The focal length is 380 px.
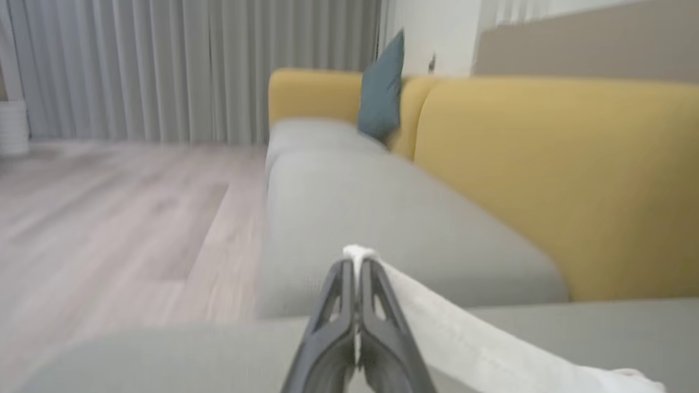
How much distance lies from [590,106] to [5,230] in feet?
6.685

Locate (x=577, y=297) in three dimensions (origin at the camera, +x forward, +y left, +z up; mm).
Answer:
(720, -448, -197)

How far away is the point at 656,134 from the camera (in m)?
0.614

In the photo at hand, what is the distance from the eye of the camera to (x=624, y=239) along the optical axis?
64.5cm

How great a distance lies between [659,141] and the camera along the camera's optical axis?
60.9cm

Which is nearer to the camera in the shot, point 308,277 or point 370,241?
point 308,277

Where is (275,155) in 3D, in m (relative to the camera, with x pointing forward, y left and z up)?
(1.664, 0.313, 0.170)

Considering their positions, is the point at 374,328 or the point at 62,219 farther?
the point at 62,219

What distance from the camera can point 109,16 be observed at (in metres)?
3.259

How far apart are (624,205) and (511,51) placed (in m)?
1.078

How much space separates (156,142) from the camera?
11.493ft

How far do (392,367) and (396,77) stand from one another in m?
1.901

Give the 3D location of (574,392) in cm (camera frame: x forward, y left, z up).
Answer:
(10.4, -6.6, -5.7)

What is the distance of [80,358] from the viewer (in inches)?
15.07

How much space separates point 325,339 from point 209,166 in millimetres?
2921

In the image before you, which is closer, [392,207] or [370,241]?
[370,241]

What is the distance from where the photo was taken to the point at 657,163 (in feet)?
1.992

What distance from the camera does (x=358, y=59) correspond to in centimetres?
371.6

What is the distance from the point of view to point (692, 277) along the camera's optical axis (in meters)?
0.647

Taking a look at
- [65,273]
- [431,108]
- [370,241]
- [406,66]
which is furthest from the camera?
[406,66]

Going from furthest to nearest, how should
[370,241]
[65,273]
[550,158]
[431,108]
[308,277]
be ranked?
[431,108], [65,273], [550,158], [370,241], [308,277]

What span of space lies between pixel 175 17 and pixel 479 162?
10.462ft

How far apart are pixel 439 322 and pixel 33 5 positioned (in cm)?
427.0
